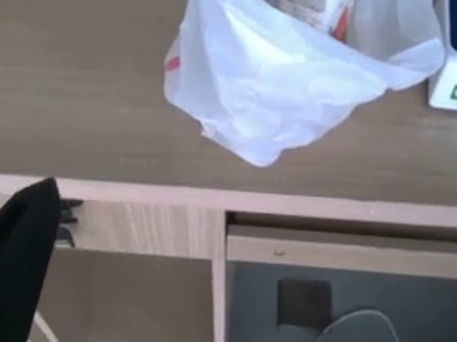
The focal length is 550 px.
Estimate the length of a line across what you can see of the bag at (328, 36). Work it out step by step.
Real size ≈ 21.0 cm
Opposite edges: (177, 36), (439, 36)
Apparent size = 439 - 177 = 262 px
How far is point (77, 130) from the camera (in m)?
0.47
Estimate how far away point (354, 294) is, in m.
1.11
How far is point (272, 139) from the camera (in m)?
0.39
